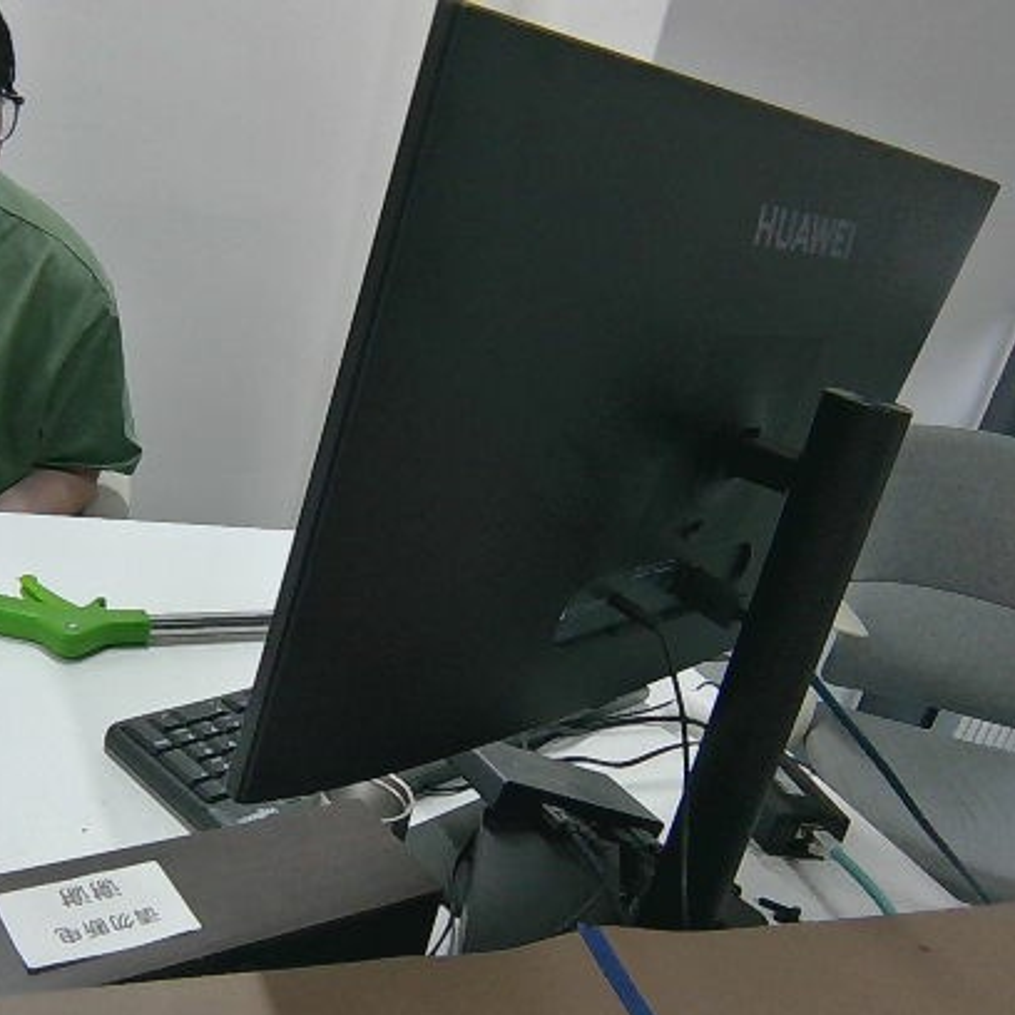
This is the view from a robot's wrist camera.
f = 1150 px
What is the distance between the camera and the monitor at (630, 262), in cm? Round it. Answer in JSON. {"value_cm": 47}
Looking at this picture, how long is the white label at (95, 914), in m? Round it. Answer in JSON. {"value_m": 0.08}
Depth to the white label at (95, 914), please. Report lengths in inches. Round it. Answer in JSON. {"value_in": 20}
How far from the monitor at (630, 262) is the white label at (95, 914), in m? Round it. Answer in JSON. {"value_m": 0.36}
